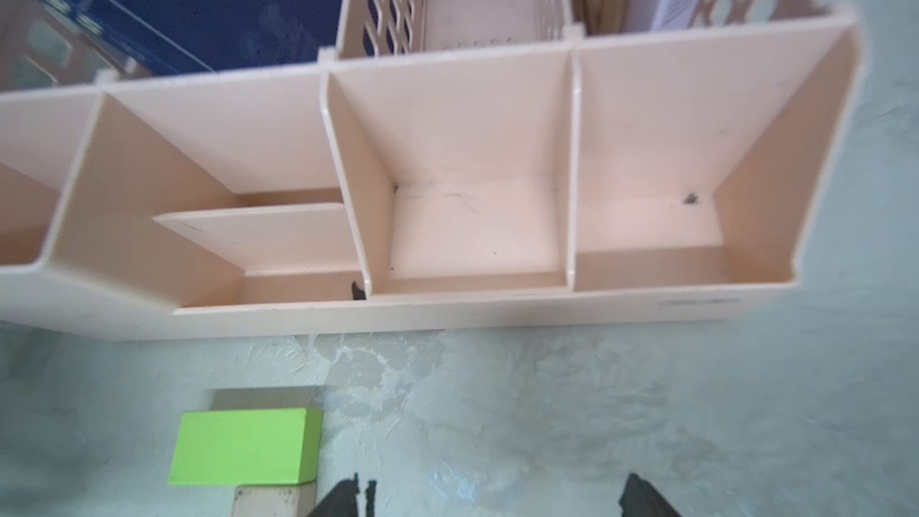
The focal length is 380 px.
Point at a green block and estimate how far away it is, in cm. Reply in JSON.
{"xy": [232, 446], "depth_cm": 16.9}
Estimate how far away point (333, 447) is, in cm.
17.9
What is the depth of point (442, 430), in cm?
17.8
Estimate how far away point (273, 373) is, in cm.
19.3
